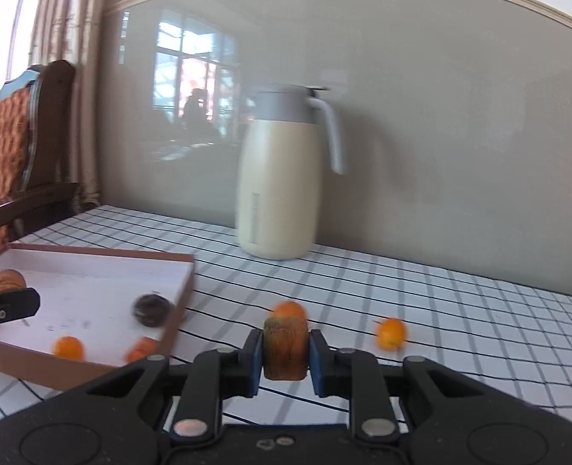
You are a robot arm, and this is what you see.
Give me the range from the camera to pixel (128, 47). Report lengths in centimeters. 64 cm
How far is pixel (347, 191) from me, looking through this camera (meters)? 0.58 m
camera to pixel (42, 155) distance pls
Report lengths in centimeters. 62 cm
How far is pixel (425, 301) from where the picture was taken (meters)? 0.42 m
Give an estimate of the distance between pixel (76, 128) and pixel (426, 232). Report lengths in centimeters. 87 cm
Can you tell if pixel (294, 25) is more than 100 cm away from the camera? no
